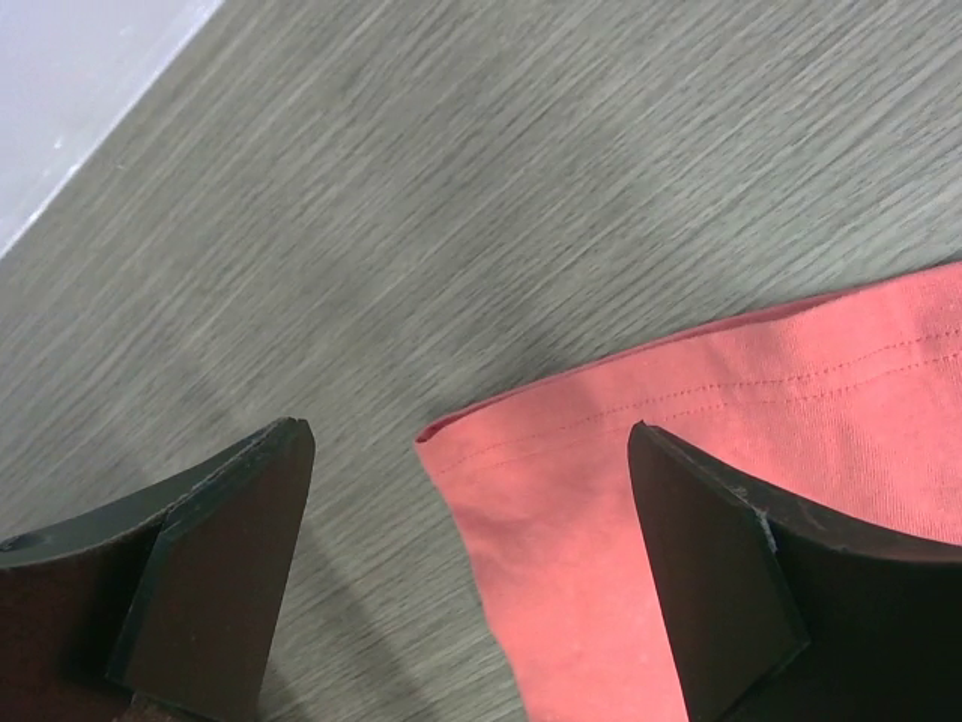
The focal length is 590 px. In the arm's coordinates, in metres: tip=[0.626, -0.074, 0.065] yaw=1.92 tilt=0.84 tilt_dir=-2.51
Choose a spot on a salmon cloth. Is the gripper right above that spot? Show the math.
Salmon cloth: pixel (830, 394)
Going straight down, the gripper lands at: (508, 411)
Gap right in the image ≈ 0.091 m
Gap up in the image ≈ 0.010 m
Image right, in the arm's axes = (cos(yaw), sin(yaw)) = (cos(1.92), sin(1.92)) = (-0.342, 0.940)
Image up, in the arm's axes = (-sin(yaw), cos(yaw)) = (-0.940, -0.342)
Move = gap right × image right + gap up × image up = 0.091 × (-0.342, 0.940) + 0.010 × (-0.940, -0.342) = (-0.041, 0.082) m
Goal = tip + move = (0.626, -0.074) + (-0.041, 0.082) = (0.585, 0.008) m
Length of the move = √((-0.041)² + 0.082²) = 0.092 m
Lined up (within 0.02 m)? 0.092 ≥ 0.02, so no
